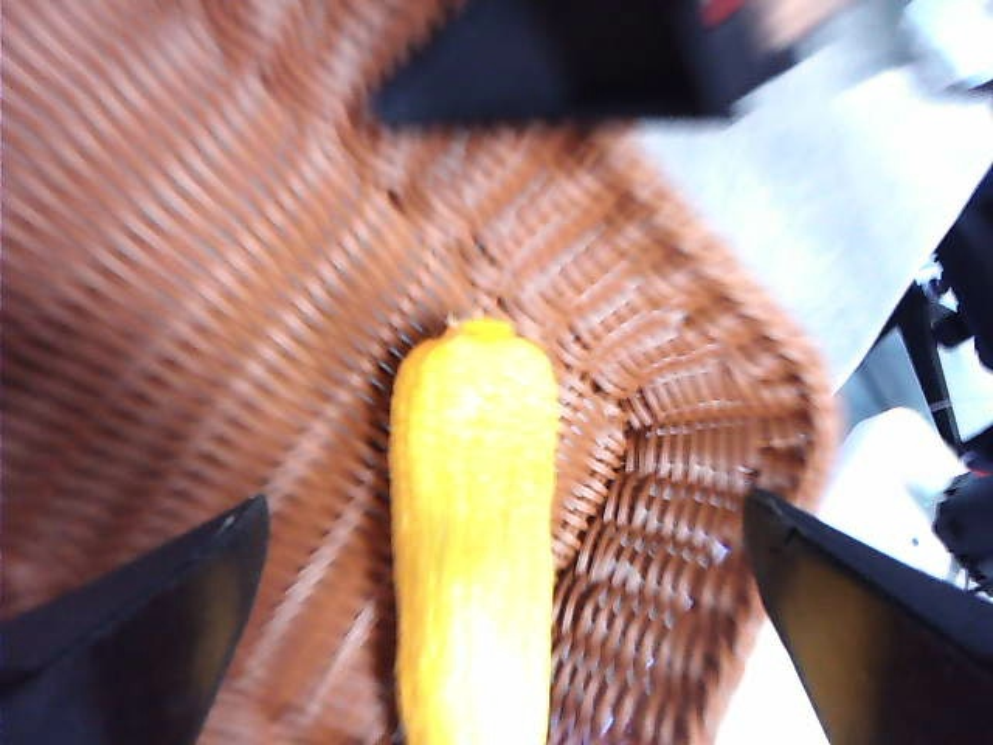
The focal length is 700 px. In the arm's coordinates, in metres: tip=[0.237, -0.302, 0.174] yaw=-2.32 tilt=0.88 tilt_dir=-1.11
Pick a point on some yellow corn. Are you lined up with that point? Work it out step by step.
Yellow corn: pixel (474, 528)
Spot straight below the gripper: (404, 580)
Error right in the image ≈ 0.015 m
Error up in the image ≈ 0.013 m
Image right, in the arm's axes = (cos(yaw), sin(yaw)) = (cos(-2.32), sin(-2.32)) = (-0.681, -0.732)
Image up, in the arm's axes = (-sin(yaw), cos(yaw)) = (0.732, -0.681)
Move = error right * image right + error up * image up = 0.015 * (-0.681, -0.732) + 0.013 * (0.732, -0.681) = (-0.001, -0.020) m
Goal = tip + move = (0.237, -0.302) + (-0.001, -0.020) = (0.236, -0.322) m
Distance to move = sqrt((-0.001)^2 + (-0.020)^2) = 0.02002 m
Lined up (within 0.02 m)? 0.02002 >= 0.02, so no
